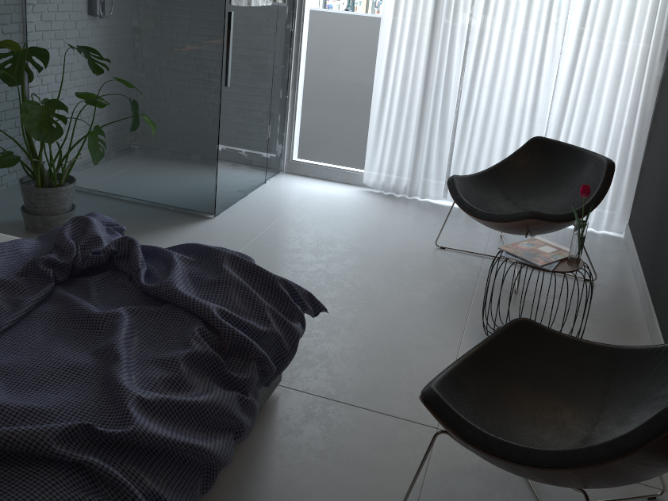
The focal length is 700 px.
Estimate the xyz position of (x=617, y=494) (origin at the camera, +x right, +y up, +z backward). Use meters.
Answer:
(0.93, -0.80, -2.42)

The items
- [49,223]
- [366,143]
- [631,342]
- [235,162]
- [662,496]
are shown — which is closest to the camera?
[662,496]

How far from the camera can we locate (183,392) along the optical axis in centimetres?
181

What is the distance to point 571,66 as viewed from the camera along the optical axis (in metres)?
4.49

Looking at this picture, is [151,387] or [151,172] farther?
[151,172]

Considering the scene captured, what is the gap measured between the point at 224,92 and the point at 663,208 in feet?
8.28

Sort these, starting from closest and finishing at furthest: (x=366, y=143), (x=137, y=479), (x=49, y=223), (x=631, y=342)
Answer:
1. (x=137, y=479)
2. (x=631, y=342)
3. (x=49, y=223)
4. (x=366, y=143)

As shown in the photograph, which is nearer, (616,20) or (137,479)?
(137,479)

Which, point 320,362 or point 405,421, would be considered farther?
point 320,362

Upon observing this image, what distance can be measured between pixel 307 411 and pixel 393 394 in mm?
368

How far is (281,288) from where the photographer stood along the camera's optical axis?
2.27m

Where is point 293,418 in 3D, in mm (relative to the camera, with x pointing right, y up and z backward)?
(-149, -604, -2613)

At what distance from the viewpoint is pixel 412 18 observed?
4.66 meters

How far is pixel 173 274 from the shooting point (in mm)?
2135

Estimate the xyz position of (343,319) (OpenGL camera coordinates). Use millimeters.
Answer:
(42, -319, -3342)

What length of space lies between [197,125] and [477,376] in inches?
100

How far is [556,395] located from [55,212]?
2827 millimetres

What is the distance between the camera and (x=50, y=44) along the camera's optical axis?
4313 mm

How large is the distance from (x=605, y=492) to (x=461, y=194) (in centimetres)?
194

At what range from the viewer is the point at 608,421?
87.0 inches

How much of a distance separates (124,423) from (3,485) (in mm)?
266

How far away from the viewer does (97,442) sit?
157 cm

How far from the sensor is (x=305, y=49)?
5.12 metres
